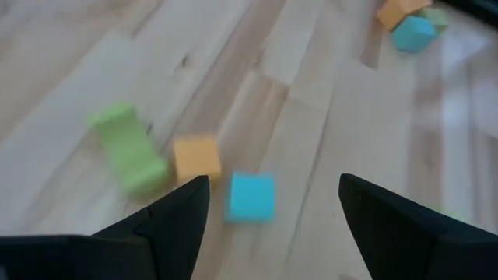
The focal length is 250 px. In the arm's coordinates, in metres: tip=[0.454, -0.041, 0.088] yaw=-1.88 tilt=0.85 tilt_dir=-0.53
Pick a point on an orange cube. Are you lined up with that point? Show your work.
Orange cube: at (197, 158)
Spot straight below the gripper: (245, 213)
Offset right in the picture: about -0.034 m
Offset up in the picture: about 0.034 m
Picture right, in the arm's axes = (cos(yaw), sin(yaw)) = (cos(-1.88), sin(-1.88)) = (-0.304, -0.953)
Picture up, in the arm's axes = (-sin(yaw), cos(yaw)) = (0.953, -0.304)
Move = offset right * picture right + offset up * picture up = -0.034 * (-0.304, -0.953) + 0.034 * (0.953, -0.304) = (0.043, 0.022) m
Goal = tip + move = (0.454, -0.041) + (0.043, 0.022) = (0.497, -0.019) m
Distance to move = sqrt(0.043^2 + 0.022^2) = 0.048 m
Lined up (within 0.02 m)? 0.048 >= 0.02, so no
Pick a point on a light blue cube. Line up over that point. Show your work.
Light blue cube: at (250, 197)
Spot straight below the gripper: (245, 213)
Offset right in the picture: about 0.003 m
Offset up in the picture: about 0.010 m
Picture right, in the arm's axes = (cos(yaw), sin(yaw)) = (cos(-1.88), sin(-1.88)) = (-0.304, -0.953)
Picture up, in the arm's axes = (-sin(yaw), cos(yaw)) = (0.953, -0.304)
Move = offset right * picture right + offset up * picture up = 0.003 * (-0.304, -0.953) + 0.010 * (0.953, -0.304) = (0.009, -0.006) m
Goal = tip + move = (0.454, -0.041) + (0.009, -0.006) = (0.463, -0.047) m
Distance to move = sqrt(0.009^2 + (-0.006)^2) = 0.011 m
Already lined up (within 0.02 m)? 0.011 < 0.02, so yes
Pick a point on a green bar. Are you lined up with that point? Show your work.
Green bar: at (128, 149)
Spot straight below the gripper: (245, 213)
Offset right in the picture: about -0.083 m
Offset up in the picture: about 0.042 m
Picture right, in the arm's axes = (cos(yaw), sin(yaw)) = (cos(-1.88), sin(-1.88)) = (-0.304, -0.953)
Picture up, in the arm's axes = (-sin(yaw), cos(yaw)) = (0.953, -0.304)
Move = offset right * picture right + offset up * picture up = -0.083 * (-0.304, -0.953) + 0.042 * (0.953, -0.304) = (0.065, 0.066) m
Goal = tip + move = (0.454, -0.041) + (0.065, 0.066) = (0.519, 0.025) m
Distance to move = sqrt(0.065^2 + 0.066^2) = 0.093 m
Lined up (within 0.02 m)? 0.093 >= 0.02, so no
